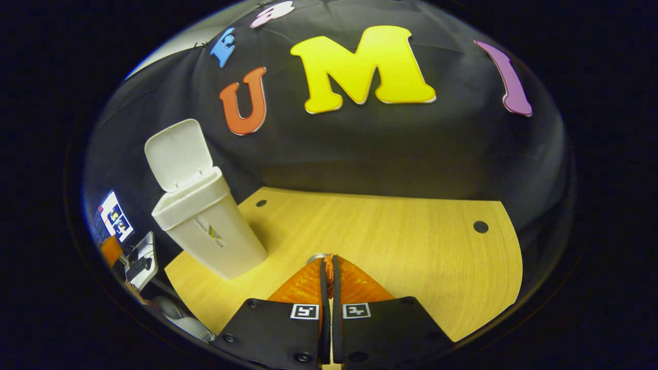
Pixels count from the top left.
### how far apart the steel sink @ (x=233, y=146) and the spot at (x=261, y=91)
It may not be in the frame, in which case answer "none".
none

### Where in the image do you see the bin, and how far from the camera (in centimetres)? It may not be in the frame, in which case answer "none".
(x=205, y=226), 27 centimeters

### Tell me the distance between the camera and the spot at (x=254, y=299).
It's about 6 centimeters away.

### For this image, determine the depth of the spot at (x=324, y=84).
35 centimeters from the camera.

